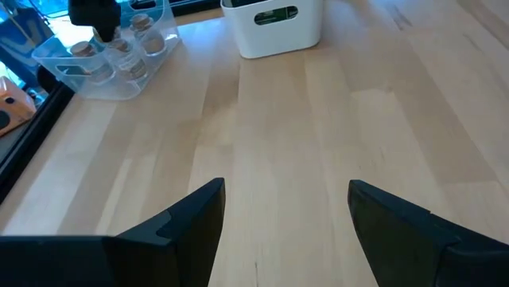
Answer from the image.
In the gripper's frame, the small jar seen at (147, 35)'s up/down displacement from the approach line is 8.1 cm up.
The axial distance from the jaws to the small jar seen at (147, 35) is 33.6 cm.
Taken left-right from the claw, the small jar seen at (147, 35) is located 18.2 cm to the left.
